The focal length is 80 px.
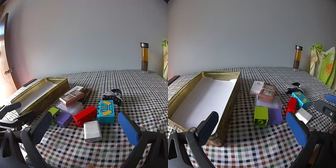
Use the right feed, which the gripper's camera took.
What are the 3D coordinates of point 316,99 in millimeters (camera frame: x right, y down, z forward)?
(281, 64, 262)

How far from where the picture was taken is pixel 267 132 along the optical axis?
0.156 meters

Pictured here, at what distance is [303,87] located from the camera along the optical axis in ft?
1.170

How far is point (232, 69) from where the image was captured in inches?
20.37

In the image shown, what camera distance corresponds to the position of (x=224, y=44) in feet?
1.552

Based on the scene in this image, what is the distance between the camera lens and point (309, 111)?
210 millimetres

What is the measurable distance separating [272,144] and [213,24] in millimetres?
651

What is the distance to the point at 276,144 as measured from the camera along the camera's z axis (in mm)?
126

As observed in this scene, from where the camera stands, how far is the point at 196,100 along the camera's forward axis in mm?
225

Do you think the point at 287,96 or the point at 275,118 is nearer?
the point at 275,118

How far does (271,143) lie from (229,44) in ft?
1.821

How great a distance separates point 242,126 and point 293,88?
23.5 centimetres

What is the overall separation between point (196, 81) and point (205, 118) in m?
0.202

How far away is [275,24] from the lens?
46.6 centimetres

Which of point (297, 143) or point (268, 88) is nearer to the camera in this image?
point (297, 143)

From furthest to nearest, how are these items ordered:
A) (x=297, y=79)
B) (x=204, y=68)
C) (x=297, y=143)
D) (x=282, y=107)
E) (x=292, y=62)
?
1. (x=292, y=62)
2. (x=204, y=68)
3. (x=297, y=79)
4. (x=282, y=107)
5. (x=297, y=143)

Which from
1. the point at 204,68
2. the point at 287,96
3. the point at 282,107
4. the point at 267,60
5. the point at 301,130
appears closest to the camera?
the point at 301,130

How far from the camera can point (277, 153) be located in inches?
4.22

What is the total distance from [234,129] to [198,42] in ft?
1.864

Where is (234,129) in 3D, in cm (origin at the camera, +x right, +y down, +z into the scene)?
(-4.0, 10.2, 16.0)

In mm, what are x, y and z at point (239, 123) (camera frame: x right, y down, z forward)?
(-30, 93, 177)

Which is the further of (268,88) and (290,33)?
(290,33)

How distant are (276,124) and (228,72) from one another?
274mm
